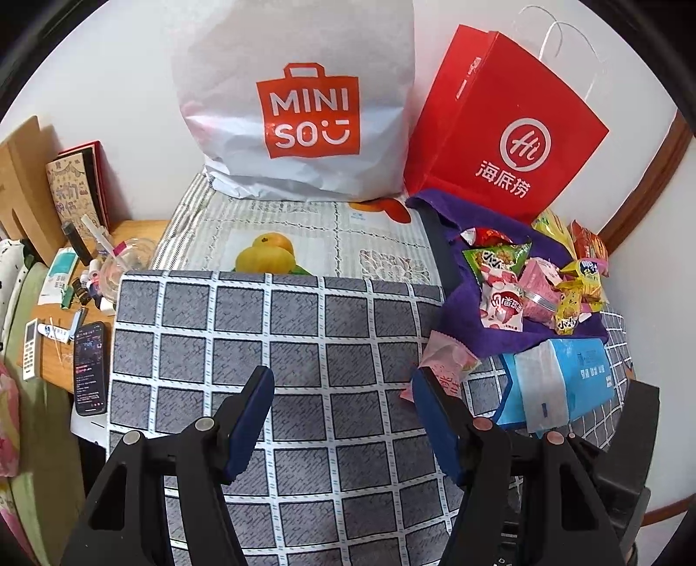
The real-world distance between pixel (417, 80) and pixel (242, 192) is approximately 28.6 centimetres.
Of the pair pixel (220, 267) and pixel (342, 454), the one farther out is pixel (220, 267).
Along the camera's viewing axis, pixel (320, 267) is 24.3 centimetres out.
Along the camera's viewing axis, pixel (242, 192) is 26.3 centimetres out.
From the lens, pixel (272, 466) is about 14.7 centimetres away.
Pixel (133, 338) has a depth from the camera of 15.3 centimetres.
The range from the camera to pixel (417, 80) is 26.7 centimetres.
